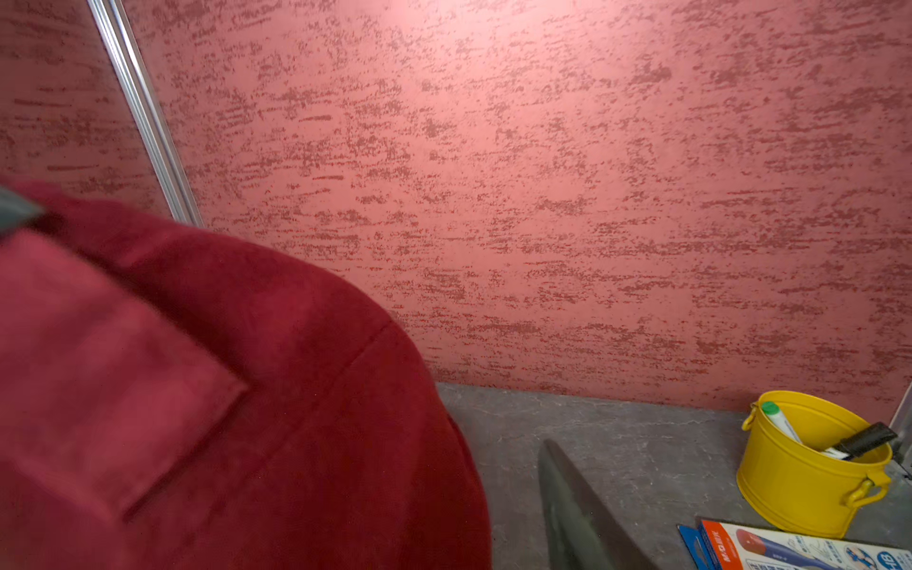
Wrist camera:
gripper to the red cloth located at 343,507: go left or go right? -> left
Estimate how far from the lens the red cloth located at 343,507 is. Give it in cm. Just the number. -> 5.7
